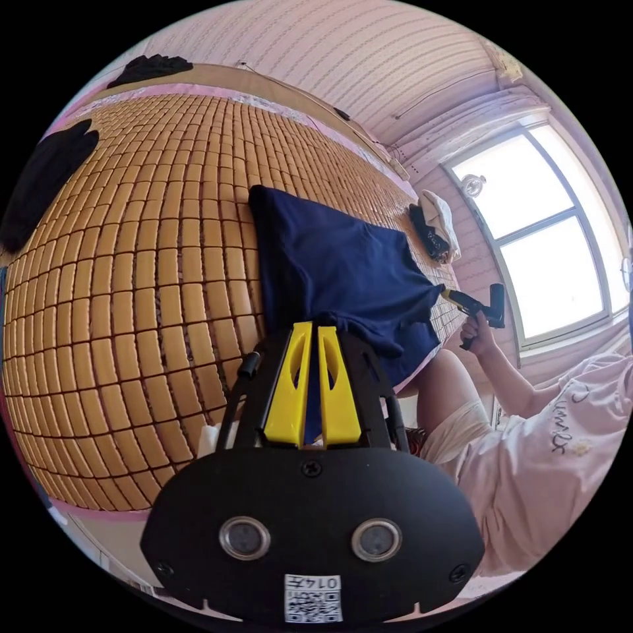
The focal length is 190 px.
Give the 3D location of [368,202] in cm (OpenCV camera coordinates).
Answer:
(15.1, -37.1, 49.3)

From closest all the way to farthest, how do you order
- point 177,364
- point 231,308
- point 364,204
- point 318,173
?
point 177,364 < point 231,308 < point 318,173 < point 364,204

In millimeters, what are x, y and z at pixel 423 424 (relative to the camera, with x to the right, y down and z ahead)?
(307, 297, 450)

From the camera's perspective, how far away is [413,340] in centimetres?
38.7

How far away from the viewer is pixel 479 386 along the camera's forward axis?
4.472ft

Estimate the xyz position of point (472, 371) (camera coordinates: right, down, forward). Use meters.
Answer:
(1.515, 0.476, 1.433)

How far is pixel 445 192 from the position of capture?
1364 mm

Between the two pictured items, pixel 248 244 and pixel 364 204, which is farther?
pixel 364 204

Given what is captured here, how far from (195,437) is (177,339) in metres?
0.095

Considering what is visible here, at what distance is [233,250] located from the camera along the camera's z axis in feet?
0.651

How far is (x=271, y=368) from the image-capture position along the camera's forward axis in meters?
0.085

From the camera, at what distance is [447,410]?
0.411m

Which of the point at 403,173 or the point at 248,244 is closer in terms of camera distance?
the point at 248,244

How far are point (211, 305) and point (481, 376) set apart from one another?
2.144 meters

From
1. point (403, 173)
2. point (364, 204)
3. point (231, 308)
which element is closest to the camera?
point (231, 308)

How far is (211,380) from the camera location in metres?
0.156

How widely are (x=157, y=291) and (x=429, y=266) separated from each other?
86.9 cm

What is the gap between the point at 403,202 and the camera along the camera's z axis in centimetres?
77.5

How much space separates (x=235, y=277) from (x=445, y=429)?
0.561m

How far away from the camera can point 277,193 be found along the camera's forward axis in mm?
239

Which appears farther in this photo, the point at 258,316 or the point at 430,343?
the point at 430,343

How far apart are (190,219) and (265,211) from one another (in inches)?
3.99

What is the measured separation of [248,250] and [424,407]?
0.606m
